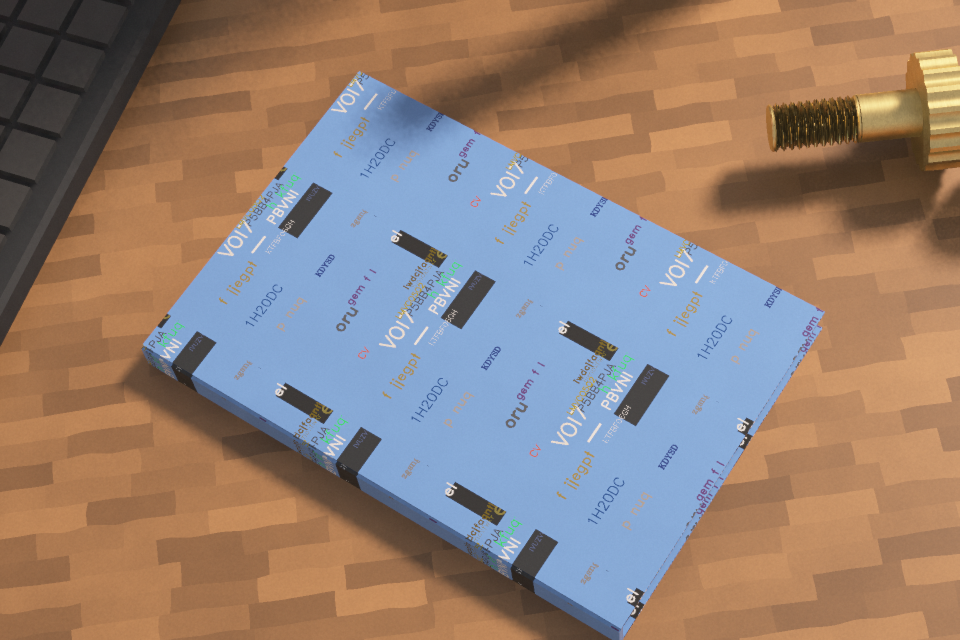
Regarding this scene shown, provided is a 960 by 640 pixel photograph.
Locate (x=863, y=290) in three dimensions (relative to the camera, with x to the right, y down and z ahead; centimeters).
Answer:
(12.2, -0.9, 63.9)

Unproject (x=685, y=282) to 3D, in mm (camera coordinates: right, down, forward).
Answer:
(65, -12, 632)

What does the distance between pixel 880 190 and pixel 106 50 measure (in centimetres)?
26.6

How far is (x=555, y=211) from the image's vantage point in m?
0.648

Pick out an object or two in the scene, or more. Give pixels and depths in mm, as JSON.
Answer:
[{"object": "bolt", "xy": [884, 115], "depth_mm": 638}]

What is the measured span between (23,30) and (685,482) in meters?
0.280

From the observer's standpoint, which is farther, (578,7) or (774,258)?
(578,7)

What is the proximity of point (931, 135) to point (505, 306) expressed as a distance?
144mm

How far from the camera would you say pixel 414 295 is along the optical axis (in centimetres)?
63.7

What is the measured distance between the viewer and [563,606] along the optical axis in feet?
1.950

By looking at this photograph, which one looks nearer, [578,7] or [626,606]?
[626,606]

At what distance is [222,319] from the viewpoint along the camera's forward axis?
639 mm

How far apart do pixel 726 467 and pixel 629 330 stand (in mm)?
52

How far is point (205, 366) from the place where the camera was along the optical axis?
632 millimetres

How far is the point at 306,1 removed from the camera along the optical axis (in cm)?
70.8

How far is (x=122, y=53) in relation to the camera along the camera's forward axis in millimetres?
687

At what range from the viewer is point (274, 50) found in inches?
27.55

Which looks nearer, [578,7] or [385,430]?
[385,430]
